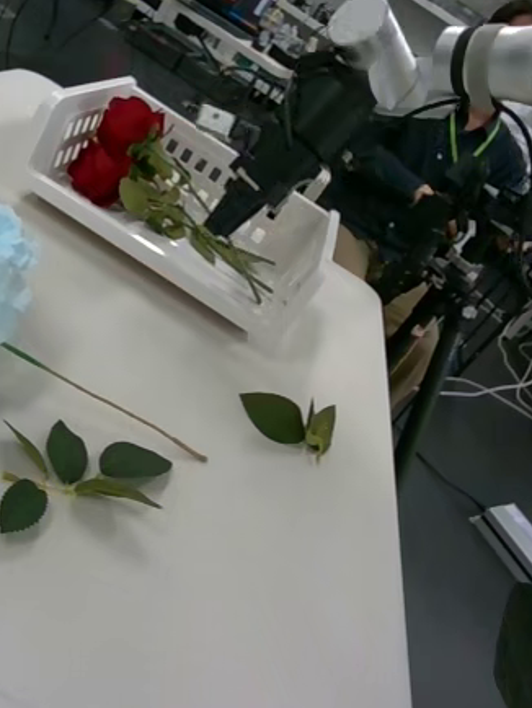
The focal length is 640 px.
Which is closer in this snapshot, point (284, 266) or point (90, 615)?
point (90, 615)

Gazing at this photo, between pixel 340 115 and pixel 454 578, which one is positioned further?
pixel 454 578

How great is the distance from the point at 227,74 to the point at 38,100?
3524 millimetres

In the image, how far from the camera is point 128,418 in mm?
539

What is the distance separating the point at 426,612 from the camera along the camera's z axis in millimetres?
1811

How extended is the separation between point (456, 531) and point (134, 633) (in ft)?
6.41

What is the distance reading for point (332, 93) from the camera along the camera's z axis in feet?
1.99

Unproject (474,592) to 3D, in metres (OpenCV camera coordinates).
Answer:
(0.602, 0.692, 1.987)

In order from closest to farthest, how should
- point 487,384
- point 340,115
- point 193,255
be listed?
point 340,115
point 193,255
point 487,384

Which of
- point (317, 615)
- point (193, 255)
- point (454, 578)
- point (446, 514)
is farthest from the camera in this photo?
point (446, 514)

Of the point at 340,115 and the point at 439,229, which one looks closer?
the point at 340,115

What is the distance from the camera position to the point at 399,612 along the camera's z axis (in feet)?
1.82

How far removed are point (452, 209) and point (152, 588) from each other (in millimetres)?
891

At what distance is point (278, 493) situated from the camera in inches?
22.77

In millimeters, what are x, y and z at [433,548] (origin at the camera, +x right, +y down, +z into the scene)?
(501, 584, 2040)

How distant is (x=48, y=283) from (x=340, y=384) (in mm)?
369

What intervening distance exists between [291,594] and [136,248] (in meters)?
0.39

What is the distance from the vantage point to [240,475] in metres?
0.57

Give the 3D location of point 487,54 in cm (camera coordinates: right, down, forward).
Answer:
(21.3, -28.8, 60.3)

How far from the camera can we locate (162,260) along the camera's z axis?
2.283ft

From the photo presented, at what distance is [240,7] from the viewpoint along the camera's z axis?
288.7cm

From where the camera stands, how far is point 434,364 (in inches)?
49.85

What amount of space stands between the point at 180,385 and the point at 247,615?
0.22m
